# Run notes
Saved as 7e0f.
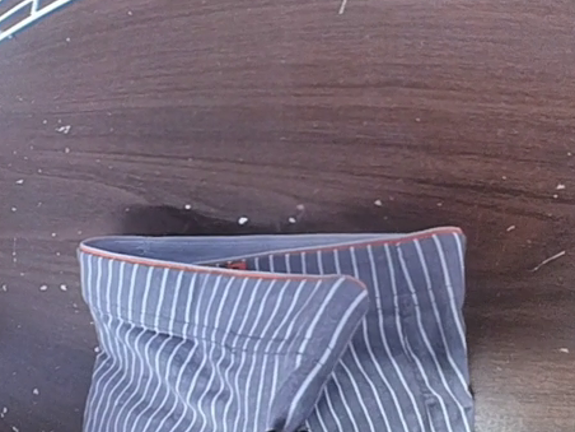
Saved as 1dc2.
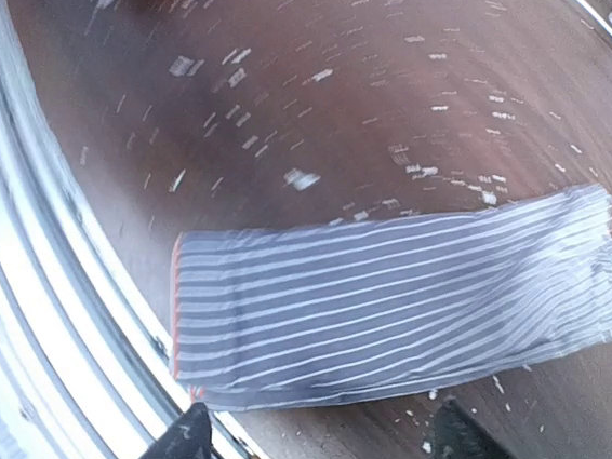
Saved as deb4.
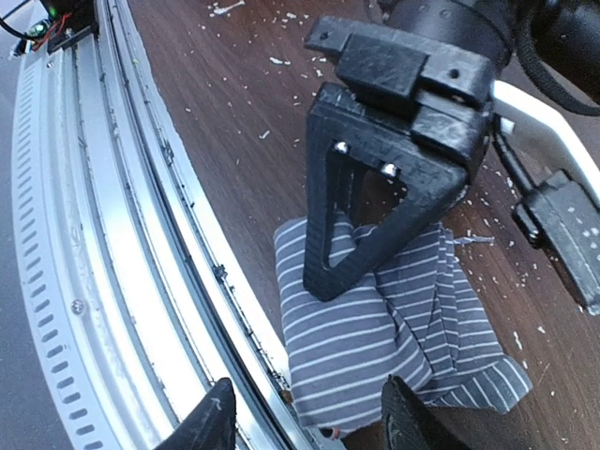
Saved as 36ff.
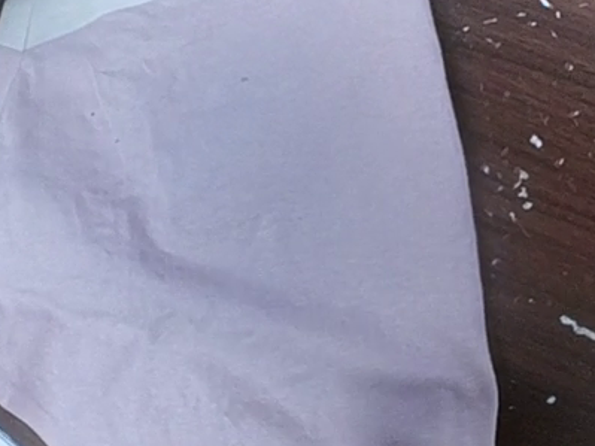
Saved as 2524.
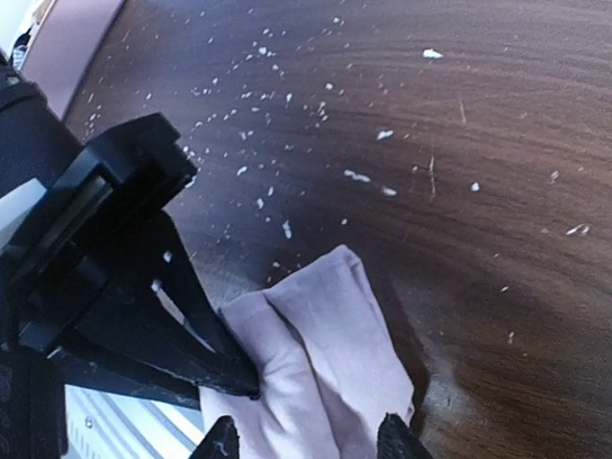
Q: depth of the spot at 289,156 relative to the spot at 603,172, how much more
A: 7.8 cm.
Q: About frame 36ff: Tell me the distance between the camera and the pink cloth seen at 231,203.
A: 14.2 cm.
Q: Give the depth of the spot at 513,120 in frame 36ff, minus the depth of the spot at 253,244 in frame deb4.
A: -5.6 cm.
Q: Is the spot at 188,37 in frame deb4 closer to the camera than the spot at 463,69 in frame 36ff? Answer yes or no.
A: No.
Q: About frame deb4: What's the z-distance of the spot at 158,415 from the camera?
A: 14.4 cm.
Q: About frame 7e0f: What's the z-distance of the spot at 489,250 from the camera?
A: 14.4 cm.
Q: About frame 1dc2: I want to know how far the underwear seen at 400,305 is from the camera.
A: 17.8 cm.
